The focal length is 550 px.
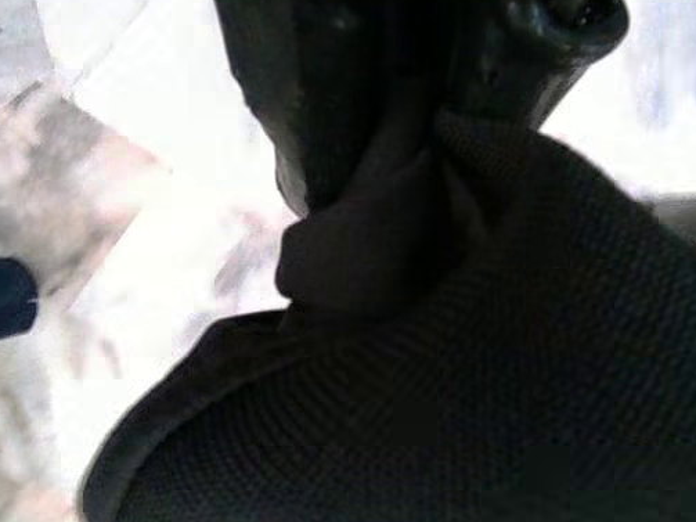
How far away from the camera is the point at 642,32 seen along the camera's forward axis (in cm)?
72.7

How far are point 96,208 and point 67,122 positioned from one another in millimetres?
147

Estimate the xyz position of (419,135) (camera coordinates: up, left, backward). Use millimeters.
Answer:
(15, -8, -64)

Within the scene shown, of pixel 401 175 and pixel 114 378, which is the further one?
pixel 114 378

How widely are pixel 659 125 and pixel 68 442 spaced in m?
1.033

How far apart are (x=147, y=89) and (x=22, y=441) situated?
2.069 ft

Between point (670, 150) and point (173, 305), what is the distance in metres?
0.758

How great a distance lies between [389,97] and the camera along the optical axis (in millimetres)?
65

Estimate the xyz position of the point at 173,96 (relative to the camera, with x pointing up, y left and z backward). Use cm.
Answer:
(25.5, 27.0, -85.0)

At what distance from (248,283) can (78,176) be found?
33.3 cm

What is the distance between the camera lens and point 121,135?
86.9cm

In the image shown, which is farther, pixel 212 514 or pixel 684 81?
pixel 684 81

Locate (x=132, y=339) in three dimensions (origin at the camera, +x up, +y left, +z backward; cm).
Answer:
(-12.7, 34.7, -88.6)

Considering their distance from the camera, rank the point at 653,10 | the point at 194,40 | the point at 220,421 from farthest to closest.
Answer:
1. the point at 194,40
2. the point at 653,10
3. the point at 220,421

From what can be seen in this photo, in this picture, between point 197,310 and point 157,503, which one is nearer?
point 157,503

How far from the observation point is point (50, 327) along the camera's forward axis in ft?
2.999

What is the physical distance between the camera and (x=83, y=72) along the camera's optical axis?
0.875m

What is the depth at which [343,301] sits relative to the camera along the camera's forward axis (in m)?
0.064

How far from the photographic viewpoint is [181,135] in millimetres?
851

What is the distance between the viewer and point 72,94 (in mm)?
881

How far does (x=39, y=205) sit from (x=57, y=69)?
0.728 feet

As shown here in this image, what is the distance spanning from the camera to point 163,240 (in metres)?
0.865

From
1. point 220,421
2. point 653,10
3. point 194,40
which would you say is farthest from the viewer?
point 194,40
